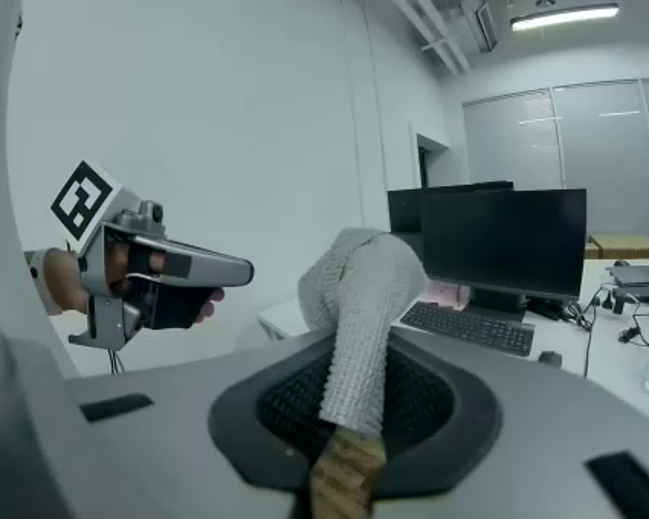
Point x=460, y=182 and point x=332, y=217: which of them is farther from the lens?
Point x=460, y=182
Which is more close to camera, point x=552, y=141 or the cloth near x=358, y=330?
The cloth near x=358, y=330
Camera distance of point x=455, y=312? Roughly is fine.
0.7 metres
